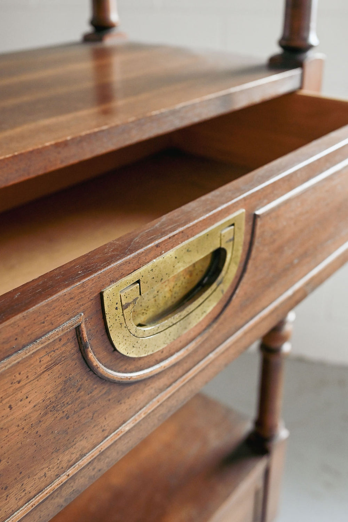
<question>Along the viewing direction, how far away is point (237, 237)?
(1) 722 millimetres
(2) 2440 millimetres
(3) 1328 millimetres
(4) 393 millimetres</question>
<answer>4</answer>
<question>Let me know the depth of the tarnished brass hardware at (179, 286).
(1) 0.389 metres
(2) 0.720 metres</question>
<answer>1</answer>
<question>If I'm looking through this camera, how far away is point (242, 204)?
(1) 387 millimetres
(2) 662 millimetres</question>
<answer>1</answer>
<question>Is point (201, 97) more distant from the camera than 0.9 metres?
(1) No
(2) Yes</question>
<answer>1</answer>
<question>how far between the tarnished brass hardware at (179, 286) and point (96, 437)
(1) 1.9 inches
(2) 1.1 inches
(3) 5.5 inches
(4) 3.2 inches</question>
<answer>4</answer>
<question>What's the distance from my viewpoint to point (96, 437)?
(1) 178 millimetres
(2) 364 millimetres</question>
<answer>2</answer>
